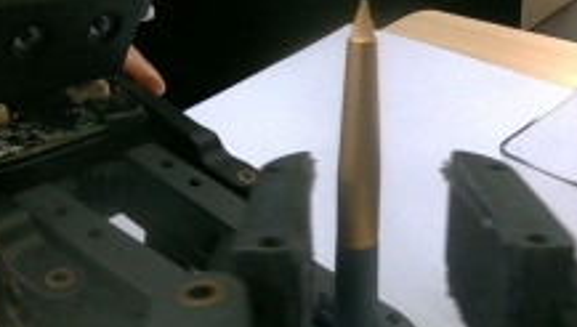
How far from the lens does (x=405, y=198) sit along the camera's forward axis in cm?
36.7

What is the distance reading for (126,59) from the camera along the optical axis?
19.0cm

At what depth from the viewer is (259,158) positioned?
0.46 meters

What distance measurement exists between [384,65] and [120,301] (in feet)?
1.45

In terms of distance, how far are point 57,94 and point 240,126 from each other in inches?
13.66

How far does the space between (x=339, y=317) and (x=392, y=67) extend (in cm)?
43.2

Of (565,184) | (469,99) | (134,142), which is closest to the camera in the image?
(134,142)

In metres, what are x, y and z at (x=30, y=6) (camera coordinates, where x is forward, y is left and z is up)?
(0.138, 0.059, 0.036)

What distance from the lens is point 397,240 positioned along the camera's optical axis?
338mm

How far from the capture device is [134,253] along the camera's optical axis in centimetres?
12.3

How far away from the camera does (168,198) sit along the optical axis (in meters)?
0.16

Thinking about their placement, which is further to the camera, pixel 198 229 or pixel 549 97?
pixel 549 97

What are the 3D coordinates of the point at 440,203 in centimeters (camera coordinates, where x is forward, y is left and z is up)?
(35.5, -9.5, -2.5)

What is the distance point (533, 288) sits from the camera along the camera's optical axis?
0.07 m

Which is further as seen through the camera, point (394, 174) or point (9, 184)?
point (394, 174)

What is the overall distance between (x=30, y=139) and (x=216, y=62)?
2.982 ft

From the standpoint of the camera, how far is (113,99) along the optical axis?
0.554ft
